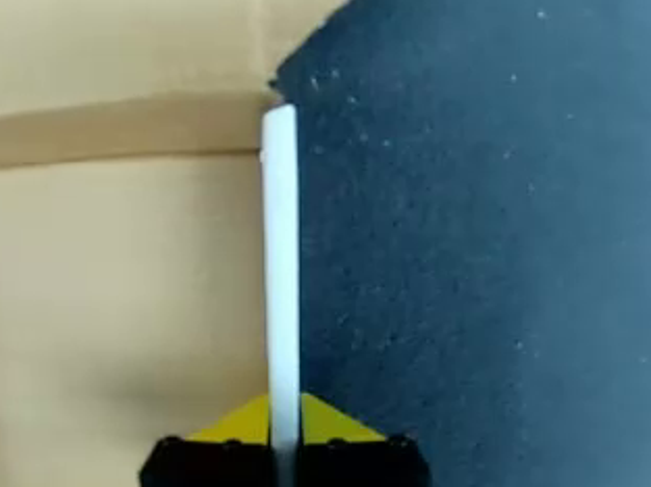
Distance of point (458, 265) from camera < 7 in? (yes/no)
Yes.

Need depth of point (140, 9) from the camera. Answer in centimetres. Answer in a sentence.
The depth of point (140, 9) is 9.7 cm.

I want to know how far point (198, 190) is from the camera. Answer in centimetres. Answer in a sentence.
Point (198, 190) sits 11.4 cm from the camera.

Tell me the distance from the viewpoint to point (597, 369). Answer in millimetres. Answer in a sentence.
The z-distance from the camera to point (597, 369) is 127 mm.

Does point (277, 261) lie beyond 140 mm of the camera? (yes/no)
No.

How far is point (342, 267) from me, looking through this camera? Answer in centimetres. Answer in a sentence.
The z-distance from the camera to point (342, 267) is 11.2 cm.

